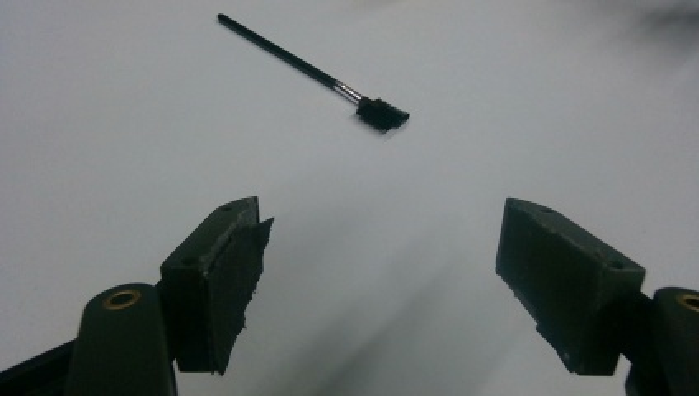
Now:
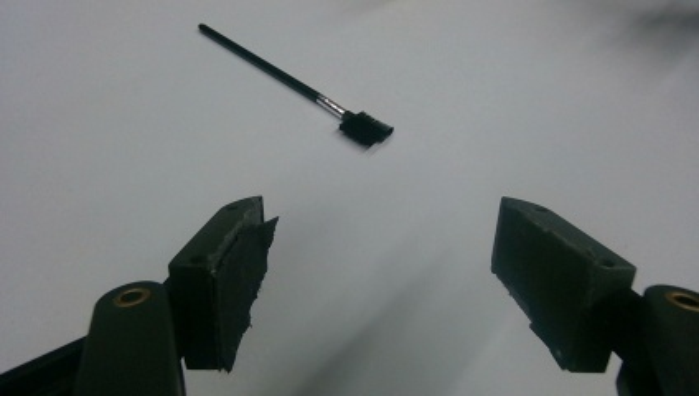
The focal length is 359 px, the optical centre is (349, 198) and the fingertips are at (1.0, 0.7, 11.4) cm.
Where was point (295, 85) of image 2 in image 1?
[311, 71]
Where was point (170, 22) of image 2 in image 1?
[189, 13]
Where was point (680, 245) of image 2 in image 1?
[687, 247]
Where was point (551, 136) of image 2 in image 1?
[558, 132]
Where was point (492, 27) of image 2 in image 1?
[501, 24]
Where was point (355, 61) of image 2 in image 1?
[371, 51]
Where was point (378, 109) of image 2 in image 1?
[394, 97]
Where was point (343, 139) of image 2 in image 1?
[359, 125]
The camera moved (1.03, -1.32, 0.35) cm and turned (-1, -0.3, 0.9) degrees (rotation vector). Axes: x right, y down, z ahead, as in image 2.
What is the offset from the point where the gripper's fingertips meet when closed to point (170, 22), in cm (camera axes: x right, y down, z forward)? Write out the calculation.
In image 1: (189, 13)
Lens distortion: small
Corrected for the turn = (189, 13) rotated by (1, 0.3, -0.9) degrees = (187, 8)
Parallax in x = 187 - 170 = 17 px
Pixels from centre = 187 - 349 = -162 px
Depth = (focal length * move right - pixels from centre * move ahead) / parallax = (359 * 1.03 - (-162) * 0.35) / 17 = (369.77 - (-56.7)) / 17 = 426.47 / 17 = 25.1 cm
Right of the camera ≈ -12.7 cm
Down from the camera ≈ -12.4 cm
Offset = (right, down, depth) - fingertips = (-12.7, -12.4, 25.1) - (1.0, 0.7, 11.4) = (-13.7, -13.1, 13.7) cm
If I closed now, would that point be between the fingertips? no
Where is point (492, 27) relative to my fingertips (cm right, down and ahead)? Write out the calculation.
In image 1: (501, 24)
Lens distortion: small
Corrected for the turn = (501, 24) rotated by (1, 0.3, -0.9) degrees = (502, 13)
Parallax in y = 13 - 27 = -14 px
Pixels from centre = 13 - 198 = -185 px
Depth = (focal length * move down - pixels from centre * move ahead) / parallax = (359 * (-1.32) - (-185) * 0.35) / (-14) = (-473.88 - (-64.75)) / (-14) = -409.13 / (-14) = 29.2 cm
Right of the camera = (x - centre x) * depth / focal length = (492 - 349) * 29.2 / 359 = 11.6 cm
Down from the camera = (y - centre y) * depth / focal length = (27 - 198) * 29.2 / 359 = -13.9 cm
Offset = (right, down, depth) - fingertips = (11.6, -13.9, 29.2) - (1.0, 0.7, 11.4) = (10.6, -14.6, 17.8) cm
If I closed now, would that point be between the fingertips? no
